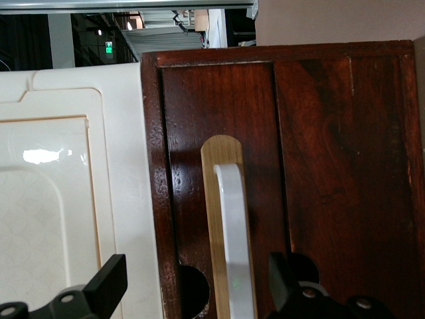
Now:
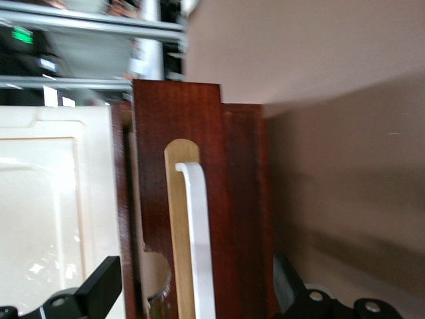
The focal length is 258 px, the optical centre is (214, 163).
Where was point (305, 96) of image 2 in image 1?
out of view
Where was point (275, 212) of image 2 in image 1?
out of view
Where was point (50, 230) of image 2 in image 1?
[56, 263]
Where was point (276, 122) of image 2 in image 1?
out of view
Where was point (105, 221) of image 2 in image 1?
[137, 252]
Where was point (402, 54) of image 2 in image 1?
out of view
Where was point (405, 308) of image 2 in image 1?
out of view
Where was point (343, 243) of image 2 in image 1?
out of view
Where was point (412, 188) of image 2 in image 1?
out of view
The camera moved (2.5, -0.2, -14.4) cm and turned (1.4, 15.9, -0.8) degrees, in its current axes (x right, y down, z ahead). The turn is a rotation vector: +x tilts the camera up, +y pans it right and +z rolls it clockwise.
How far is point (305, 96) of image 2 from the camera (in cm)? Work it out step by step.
In image 1: out of view, so can't triangulate
Depth by eye ≈ 27.5 cm
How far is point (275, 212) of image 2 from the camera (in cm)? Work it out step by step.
In image 1: out of view, so can't triangulate
Depth by eye ≈ 34.7 cm
